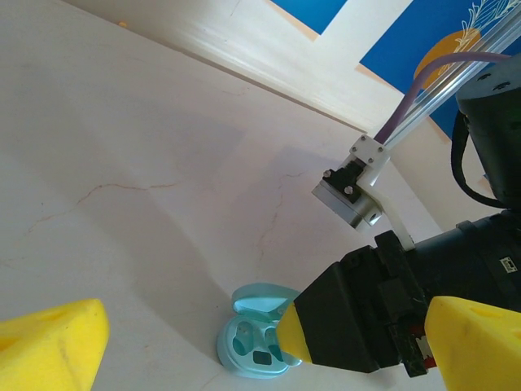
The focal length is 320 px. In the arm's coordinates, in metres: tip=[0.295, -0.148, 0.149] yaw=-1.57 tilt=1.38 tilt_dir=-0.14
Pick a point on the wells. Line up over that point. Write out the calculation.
Wells: pixel (246, 339)
Going straight down, the gripper lands: below the image
Error right in the image ≈ 0.067 m
Error up in the image ≈ 0.060 m
Image right, in the arm's axes = (cos(yaw), sin(yaw)) = (cos(-1.57), sin(-1.57)) = (0.001, -1.000)
Image up, in the arm's axes = (-sin(yaw), cos(yaw)) = (1.000, 0.001)
Move = error right × image right + error up × image up = 0.067 × (0.001, -1.000) + 0.060 × (1.000, 0.001) = (0.060, -0.067) m
Target = tip + move = (0.295, -0.148) + (0.060, -0.067) = (0.355, -0.215) m
Distance to move = √(0.060² + (-0.067)²) = 0.090 m
Lined up before moving (within 0.02 m)? 0.090 ≥ 0.02, so no
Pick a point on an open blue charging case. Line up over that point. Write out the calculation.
Open blue charging case: pixel (237, 367)
Going straight down, the gripper lands: below the image
Error right in the image ≈ 0.062 m
Error up in the image ≈ 0.040 m
Image right, in the arm's axes = (cos(yaw), sin(yaw)) = (cos(-1.57), sin(-1.57)) = (0.001, -1.000)
Image up, in the arm's axes = (-sin(yaw), cos(yaw)) = (1.000, 0.001)
Move = error right × image right + error up × image up = 0.062 × (0.001, -1.000) + 0.040 × (1.000, 0.001) = (0.040, -0.062) m
Target = tip + move = (0.295, -0.148) + (0.040, -0.062) = (0.335, -0.210) m
Distance to move = √(0.040² + (-0.062)²) = 0.074 m
Lined up before moving (within 0.02 m)? 0.074 ≥ 0.02, so no
